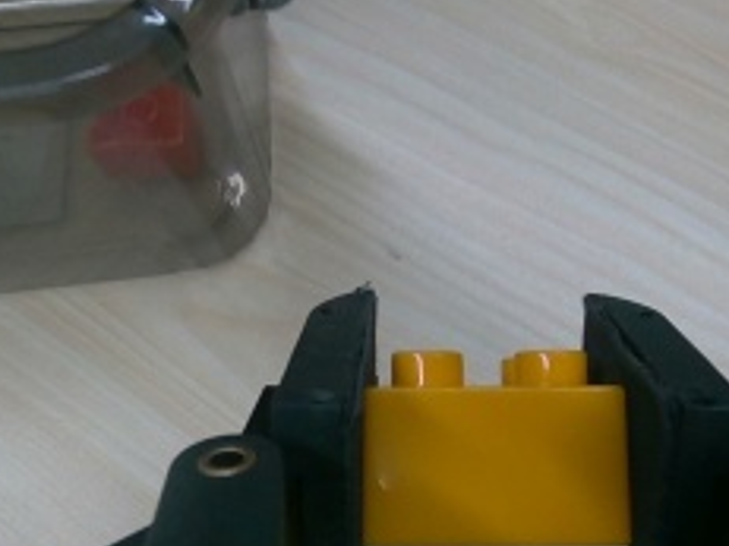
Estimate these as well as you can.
camera range to the yellow brick seen at column 497, row 459:
0.083 m
camera range to the surface at column 717, row 156:
0.249 m
camera range to the surface at column 254, row 522:
0.061 m
camera range to the red block seen at column 140, row 127:
0.153 m
camera range to the surface at column 575, row 209:
0.246 m
camera range to the surface at column 654, row 503:
0.073 m
farther one between the surface at column 127, row 497 and the surface at column 361, row 528:
The surface at column 127, row 497
